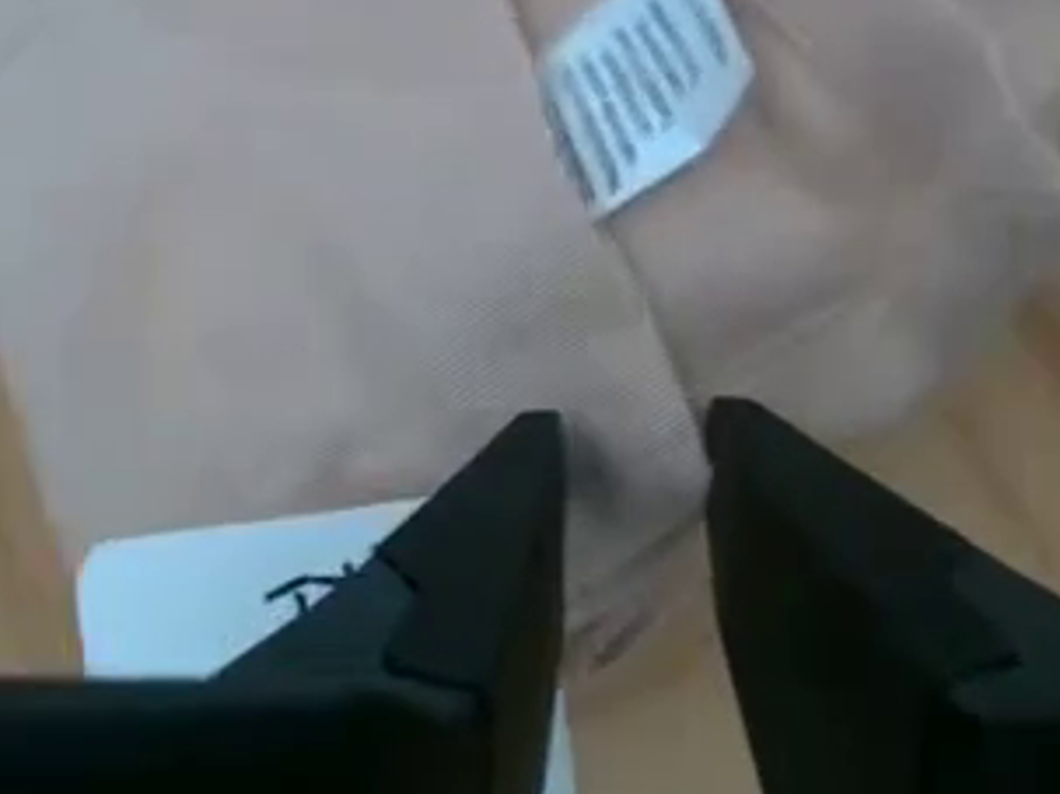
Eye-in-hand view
how far away is the white care label from the camera in this shot
[inches] 4.9 in
Looking at the picture, what's the actual width of the white care label? [inches] 0.9 in
